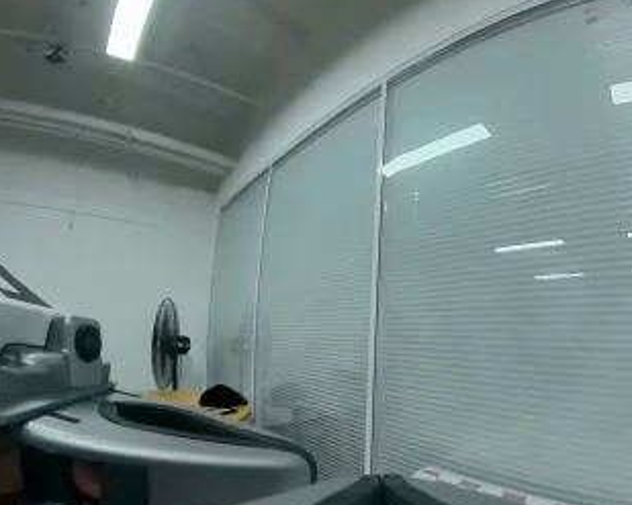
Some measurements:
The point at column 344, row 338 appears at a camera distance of 126 cm.
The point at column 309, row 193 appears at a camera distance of 176 cm.
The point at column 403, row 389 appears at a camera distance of 96 cm.
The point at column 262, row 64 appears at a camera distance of 285 cm.
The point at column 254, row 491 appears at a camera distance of 9 cm.
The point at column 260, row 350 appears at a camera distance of 187 cm.
